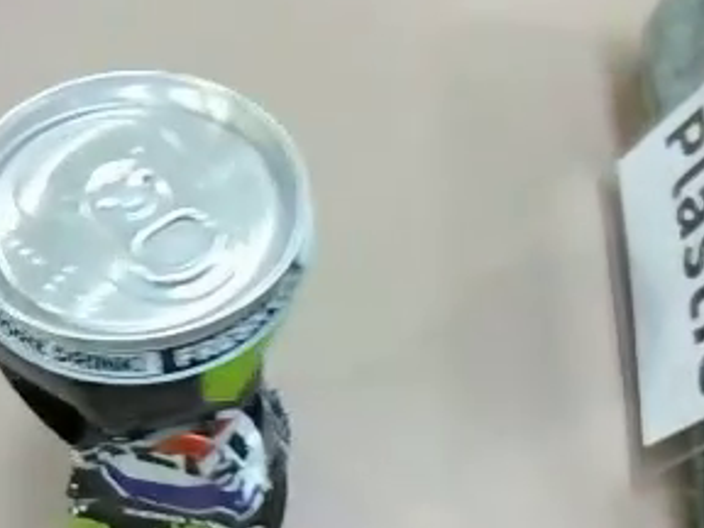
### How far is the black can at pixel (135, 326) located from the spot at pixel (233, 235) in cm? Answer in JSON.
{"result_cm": 2.0}

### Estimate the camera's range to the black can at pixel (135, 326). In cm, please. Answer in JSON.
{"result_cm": 11.6}

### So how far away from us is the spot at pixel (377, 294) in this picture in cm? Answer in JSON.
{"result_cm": 27.7}

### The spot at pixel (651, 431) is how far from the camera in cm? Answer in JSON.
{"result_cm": 25.8}

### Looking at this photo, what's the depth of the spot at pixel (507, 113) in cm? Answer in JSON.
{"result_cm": 33.6}

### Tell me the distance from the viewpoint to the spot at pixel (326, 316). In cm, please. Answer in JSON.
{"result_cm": 27.0}

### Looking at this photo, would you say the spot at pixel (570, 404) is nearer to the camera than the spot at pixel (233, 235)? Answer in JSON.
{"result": false}

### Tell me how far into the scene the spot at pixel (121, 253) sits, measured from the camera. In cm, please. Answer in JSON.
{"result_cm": 12.1}

